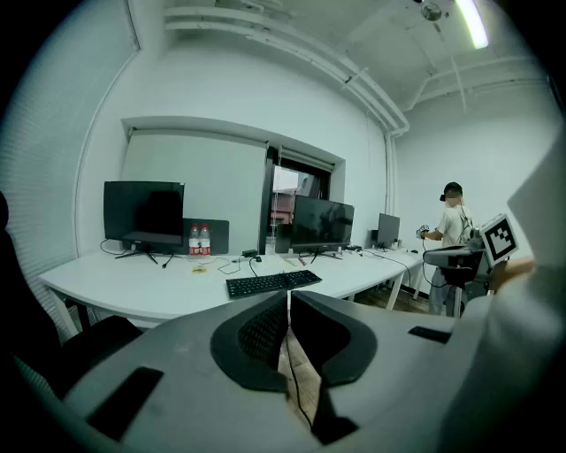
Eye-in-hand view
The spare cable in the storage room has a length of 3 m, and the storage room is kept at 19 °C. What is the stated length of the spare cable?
The stated length of the spare cable is 3 m.

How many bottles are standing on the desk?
Two.

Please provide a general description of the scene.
The photograph shows an office with white walls, exposed ceiling pipes and white desks holding monitors and various cables. A dark two-jawed gripper occupies the foreground. On the right, a person wearing a dark cap stands near a device bearing a black-and-white square marker.

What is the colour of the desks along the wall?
White.

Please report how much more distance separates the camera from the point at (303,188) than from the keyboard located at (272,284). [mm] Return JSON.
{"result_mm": 995}

